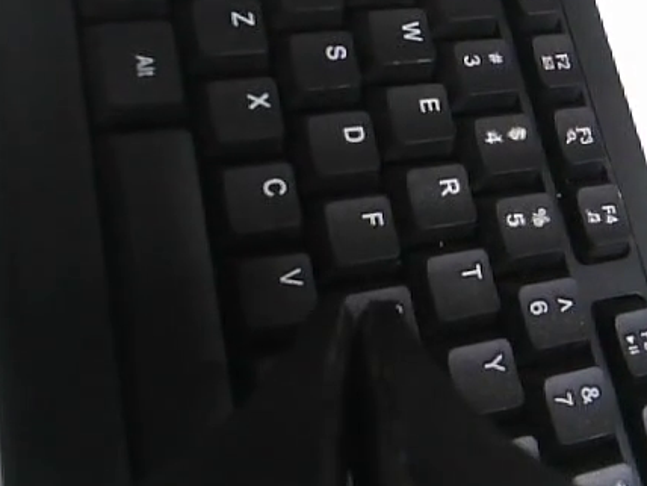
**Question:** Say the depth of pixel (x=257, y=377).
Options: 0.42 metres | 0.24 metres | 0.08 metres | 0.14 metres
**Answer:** 0.14 metres

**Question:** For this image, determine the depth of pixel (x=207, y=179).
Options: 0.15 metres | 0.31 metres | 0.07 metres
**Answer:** 0.15 metres

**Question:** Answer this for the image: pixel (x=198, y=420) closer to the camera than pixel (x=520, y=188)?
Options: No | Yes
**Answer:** Yes

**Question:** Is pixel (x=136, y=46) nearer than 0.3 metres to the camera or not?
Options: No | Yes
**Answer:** Yes

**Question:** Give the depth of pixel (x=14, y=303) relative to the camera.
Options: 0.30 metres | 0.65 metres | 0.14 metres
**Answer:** 0.14 metres

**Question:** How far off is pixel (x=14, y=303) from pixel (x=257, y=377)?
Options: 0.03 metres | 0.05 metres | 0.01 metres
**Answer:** 0.05 metres

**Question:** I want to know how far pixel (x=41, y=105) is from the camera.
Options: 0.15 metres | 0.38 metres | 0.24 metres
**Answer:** 0.15 metres

